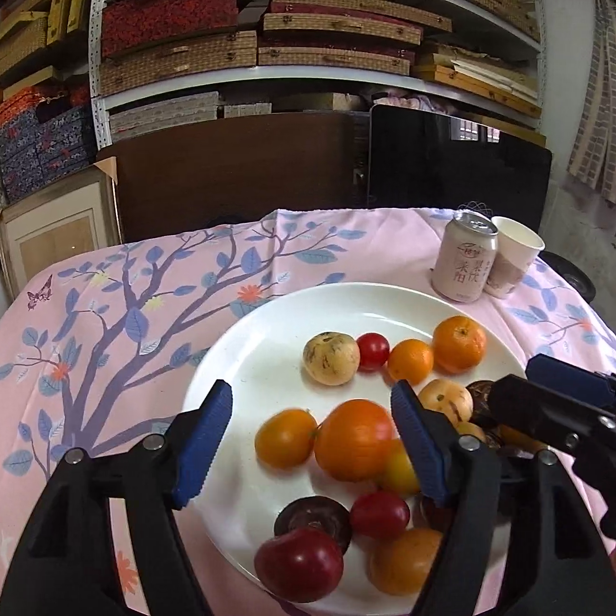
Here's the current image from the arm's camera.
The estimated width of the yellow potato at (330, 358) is 0.04 m.
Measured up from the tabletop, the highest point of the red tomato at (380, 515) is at 0.04 m.
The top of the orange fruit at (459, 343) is 0.05 m above the tabletop.
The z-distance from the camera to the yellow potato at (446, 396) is 0.17 m.
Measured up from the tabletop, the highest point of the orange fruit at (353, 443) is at 0.06 m.
